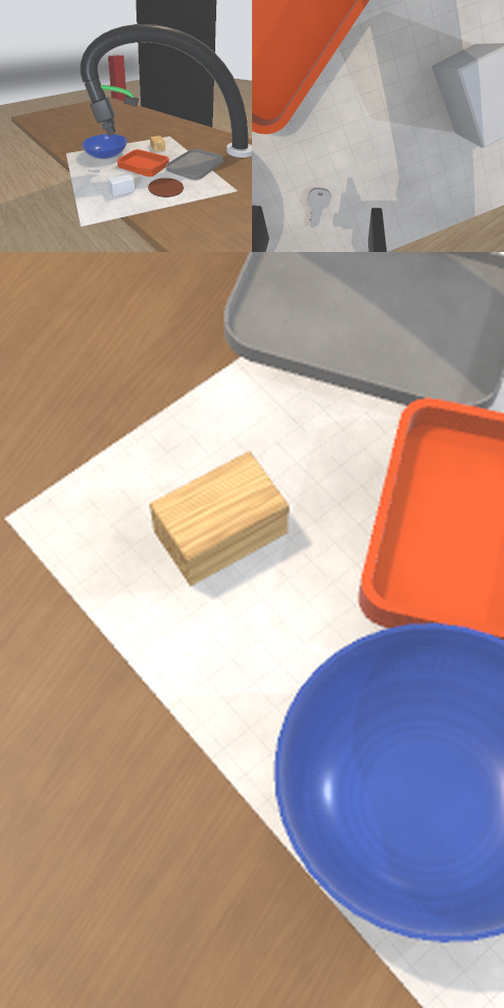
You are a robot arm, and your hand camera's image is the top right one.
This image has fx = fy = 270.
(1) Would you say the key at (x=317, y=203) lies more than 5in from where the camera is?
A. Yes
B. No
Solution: A. Yes
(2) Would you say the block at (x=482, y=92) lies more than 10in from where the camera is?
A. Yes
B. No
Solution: B. No
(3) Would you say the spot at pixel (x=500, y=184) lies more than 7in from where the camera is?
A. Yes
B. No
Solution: A. Yes
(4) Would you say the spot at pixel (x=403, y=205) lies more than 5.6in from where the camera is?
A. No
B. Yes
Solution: B. Yes
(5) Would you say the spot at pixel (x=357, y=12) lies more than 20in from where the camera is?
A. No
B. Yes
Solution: A. No
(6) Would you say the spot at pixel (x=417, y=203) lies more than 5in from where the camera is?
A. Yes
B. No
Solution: A. Yes
